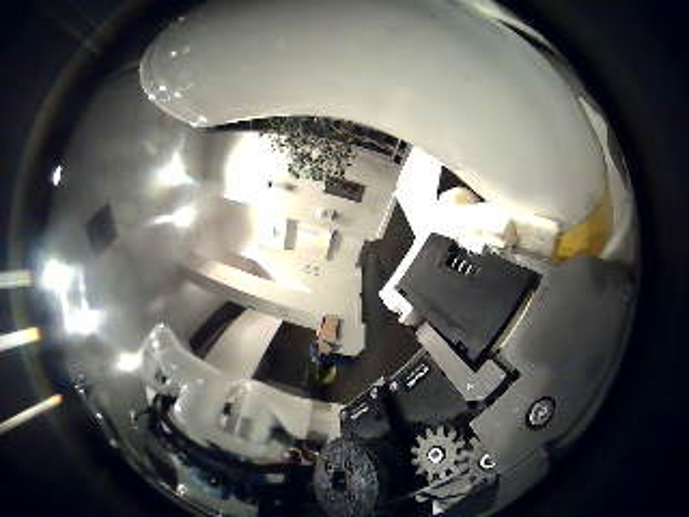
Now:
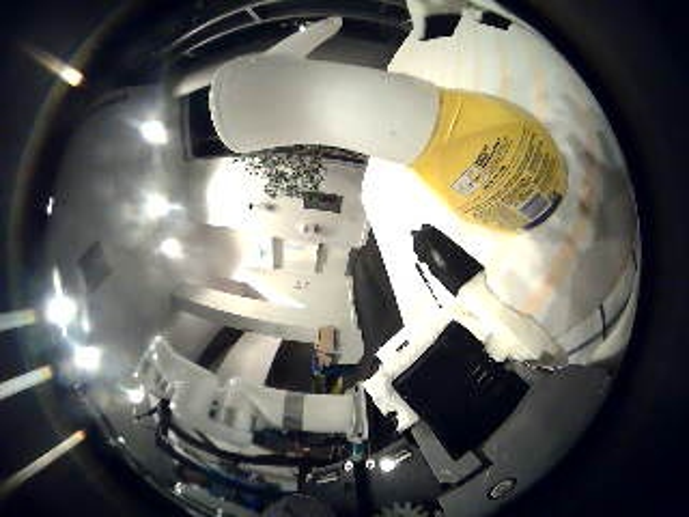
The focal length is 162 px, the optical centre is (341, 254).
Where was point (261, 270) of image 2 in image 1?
[271, 250]
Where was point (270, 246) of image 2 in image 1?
[284, 227]
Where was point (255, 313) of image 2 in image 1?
[259, 292]
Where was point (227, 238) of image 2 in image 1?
[240, 213]
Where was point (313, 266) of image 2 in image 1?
[324, 252]
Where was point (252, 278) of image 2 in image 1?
[261, 257]
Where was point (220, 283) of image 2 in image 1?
[228, 258]
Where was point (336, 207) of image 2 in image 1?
[358, 196]
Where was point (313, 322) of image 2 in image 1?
[317, 308]
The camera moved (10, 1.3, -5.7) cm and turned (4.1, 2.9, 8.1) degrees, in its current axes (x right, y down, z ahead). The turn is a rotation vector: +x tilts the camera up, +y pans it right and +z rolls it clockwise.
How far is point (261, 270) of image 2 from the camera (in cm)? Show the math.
In image 1: (271, 250)
Lens distortion: small
With the camera's turn undone = (271, 250) rotated by (-4.1, -2.9, -8.1) degrees = (262, 272)
Shift in y = 272 - 270 = 2 px, too small to triangulate
Estimated depth ≈ 388.3 cm
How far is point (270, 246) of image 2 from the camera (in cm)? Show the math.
In image 1: (284, 227)
Lens distortion: small
With the camera's turn undone = (284, 227) rotated by (-4.1, -2.9, -8.1) degrees = (273, 247)
Shift in x = 273 - 270 = 3 px, too small to triangulate
Estimated depth ≈ 360.8 cm
